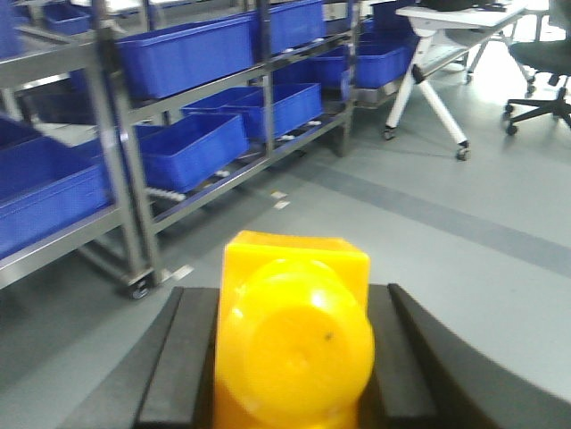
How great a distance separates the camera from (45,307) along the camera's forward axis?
1547 millimetres

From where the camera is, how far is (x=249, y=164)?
1.833 meters

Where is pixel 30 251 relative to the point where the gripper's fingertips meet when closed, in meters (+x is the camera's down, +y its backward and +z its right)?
(0.106, -1.070, -0.676)

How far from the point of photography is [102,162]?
1312mm

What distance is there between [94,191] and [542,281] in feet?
5.126

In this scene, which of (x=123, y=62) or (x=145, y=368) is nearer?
(x=145, y=368)

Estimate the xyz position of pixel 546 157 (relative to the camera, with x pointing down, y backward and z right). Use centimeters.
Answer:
(-23.5, -244.2, 143.8)

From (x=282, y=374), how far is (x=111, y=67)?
4.118 ft

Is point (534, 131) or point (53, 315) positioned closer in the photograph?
point (53, 315)

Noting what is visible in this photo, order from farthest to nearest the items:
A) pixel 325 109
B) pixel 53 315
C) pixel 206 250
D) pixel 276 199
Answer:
pixel 325 109
pixel 276 199
pixel 206 250
pixel 53 315

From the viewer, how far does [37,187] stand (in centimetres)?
147.1

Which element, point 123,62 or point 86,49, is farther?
point 123,62

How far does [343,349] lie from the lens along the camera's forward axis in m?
0.080

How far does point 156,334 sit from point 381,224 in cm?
189.4

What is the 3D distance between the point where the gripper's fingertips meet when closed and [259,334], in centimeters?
3.4

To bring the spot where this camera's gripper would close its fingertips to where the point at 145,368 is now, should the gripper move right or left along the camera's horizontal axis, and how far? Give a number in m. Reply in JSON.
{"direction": "left", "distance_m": 0.025}

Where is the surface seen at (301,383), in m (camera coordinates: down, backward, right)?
(0.035, -0.086, 0.003)

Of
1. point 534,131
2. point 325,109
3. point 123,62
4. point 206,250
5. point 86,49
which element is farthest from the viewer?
point 534,131

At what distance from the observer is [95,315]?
59.21 inches

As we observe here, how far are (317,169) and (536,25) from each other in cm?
163.8

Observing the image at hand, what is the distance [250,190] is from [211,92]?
77.0cm

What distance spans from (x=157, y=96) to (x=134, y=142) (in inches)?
6.06

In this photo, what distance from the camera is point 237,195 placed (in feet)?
7.080

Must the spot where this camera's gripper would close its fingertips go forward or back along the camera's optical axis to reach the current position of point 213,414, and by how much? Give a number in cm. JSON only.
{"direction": "back", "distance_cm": 2.8}

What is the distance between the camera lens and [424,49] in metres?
2.315

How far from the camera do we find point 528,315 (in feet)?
4.829

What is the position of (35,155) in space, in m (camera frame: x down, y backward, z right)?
(-0.144, -1.441, -0.804)
